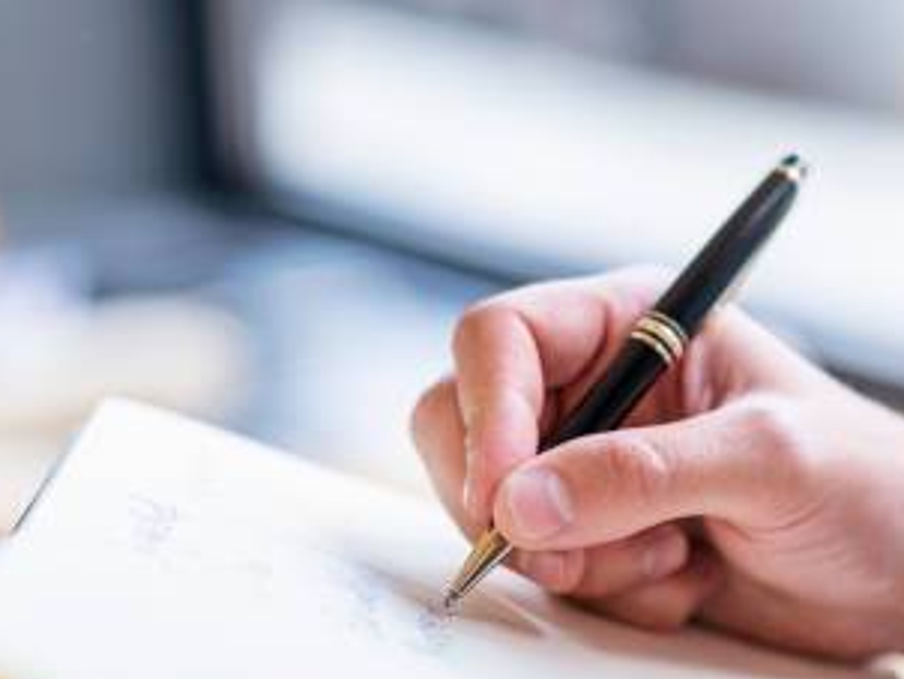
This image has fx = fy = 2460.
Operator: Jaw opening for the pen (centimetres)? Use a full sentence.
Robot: The pen measures 1.0 centimeters across.
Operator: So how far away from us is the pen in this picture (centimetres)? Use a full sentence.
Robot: Looking through the camera, the pen is about 48.8 centimeters away.
